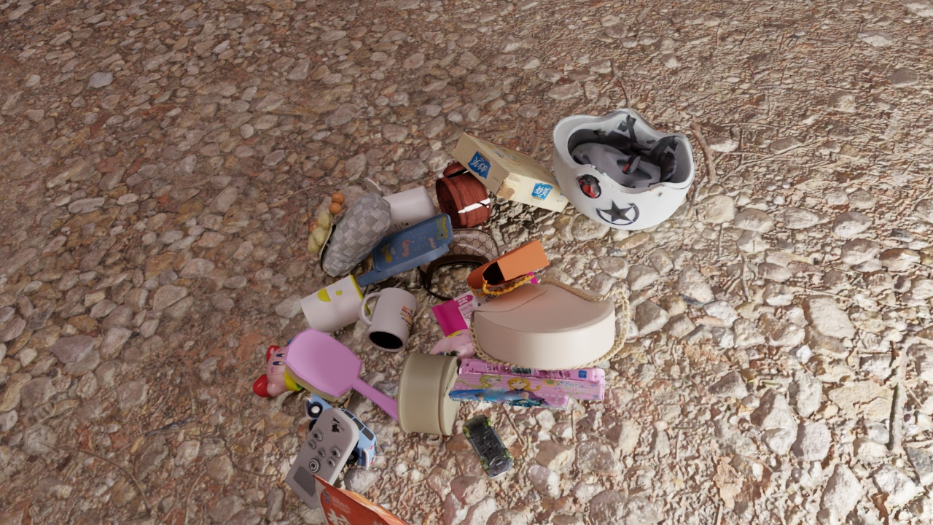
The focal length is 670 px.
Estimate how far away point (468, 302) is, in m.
1.199
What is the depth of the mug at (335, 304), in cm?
123.0
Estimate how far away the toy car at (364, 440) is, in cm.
108.8
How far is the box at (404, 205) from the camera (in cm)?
137.6
